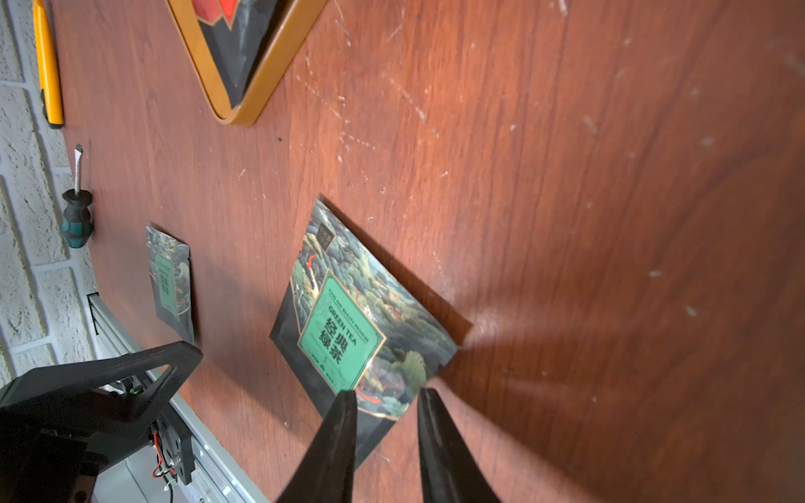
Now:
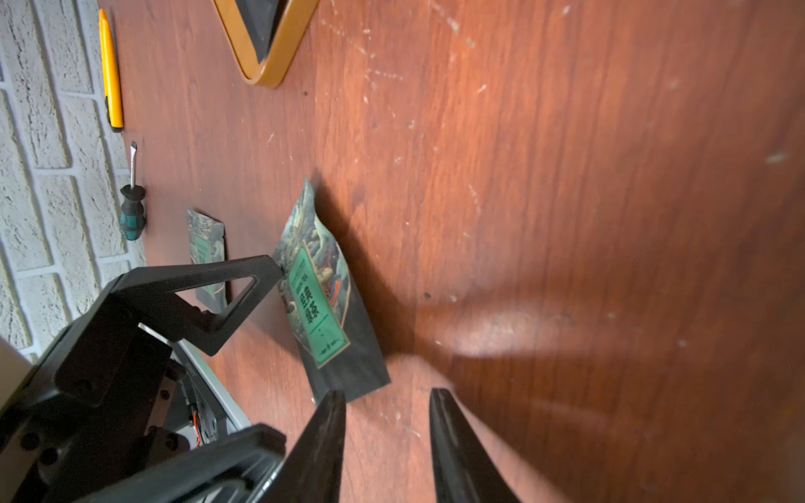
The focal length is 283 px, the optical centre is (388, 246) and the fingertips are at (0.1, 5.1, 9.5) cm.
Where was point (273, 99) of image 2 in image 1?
[245, 136]
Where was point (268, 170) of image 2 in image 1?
[239, 203]
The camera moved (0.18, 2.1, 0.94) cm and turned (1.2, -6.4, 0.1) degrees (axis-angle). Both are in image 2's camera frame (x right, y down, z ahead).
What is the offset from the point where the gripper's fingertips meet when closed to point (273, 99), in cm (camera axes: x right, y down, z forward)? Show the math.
Same point in image 1: (245, 136)
Lens distortion: small
With the camera's turn undone = (245, 136) rotated by (-1.2, 6.4, -0.1) degrees = (283, 148)
Disparity in y = 148 - 99 = 49 px
Pixels from centre = 148 - 246 = -98 px
Depth = (focal length · move down - pixels from centre · move ahead) / disparity = (283 · 2.1 - (-98) · 0.94) / 49 = (594.3 - (-92.12)) / 49 = 686.42 / 49 = 14.0 cm
Right of the camera ≈ -5.7 cm
Down from the camera ≈ -6.8 cm
From the fingertips = (right, down, depth) - fingertips = (-5.7, -6.8, 14.0) - (0.1, 5.1, 9.5) = (-5.8, -11.9, 4.5) cm
Between the fingers? no
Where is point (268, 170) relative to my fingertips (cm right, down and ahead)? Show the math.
Same point in image 1: (239, 203)
Lens distortion: small
With the camera's turn undone = (239, 203) rotated by (-1.2, 6.4, -0.1) degrees = (278, 211)
Disparity in y = 211 - 170 = 41 px
Pixels from centre = 211 - 246 = -35 px
Depth = (focal length · move down - pixels from centre · move ahead) / disparity = (283 · 2.1 - (-35) · 0.94) / 41 = (594.3 - (-32.9)) / 41 = 627.2 / 41 = 15.3 cm
Right of the camera ≈ -6.5 cm
Down from the camera ≈ -3.8 cm
From the fingertips = (right, down, depth) - fingertips = (-6.5, -3.8, 15.3) - (0.1, 5.1, 9.5) = (-6.6, -8.9, 5.8) cm
Between the fingers? no
